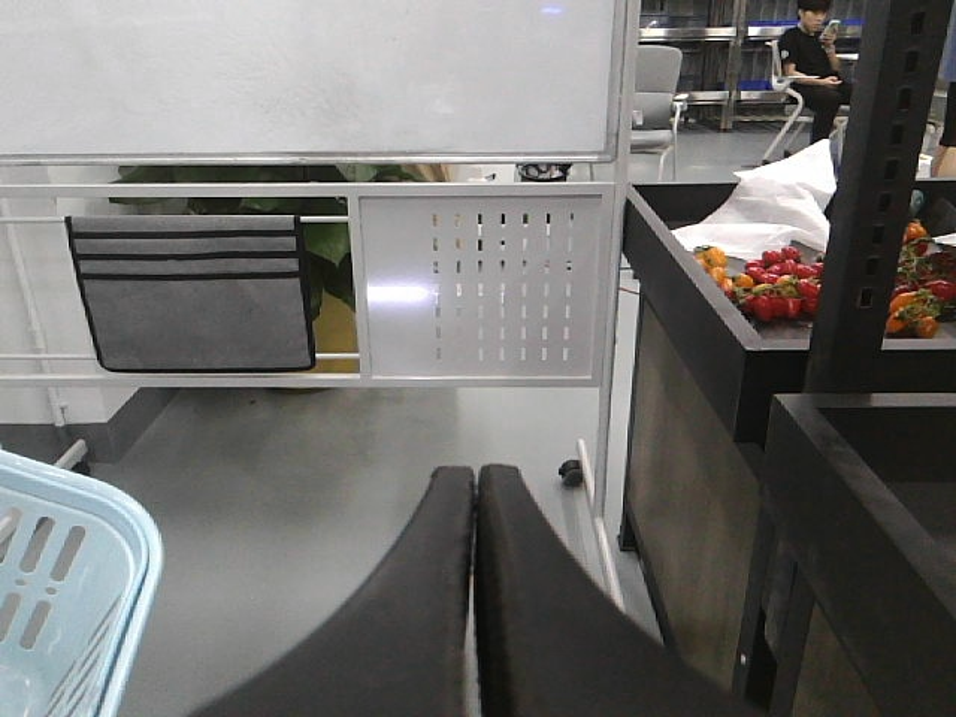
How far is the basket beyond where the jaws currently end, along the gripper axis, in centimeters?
23.7cm
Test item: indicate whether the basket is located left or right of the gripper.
Left
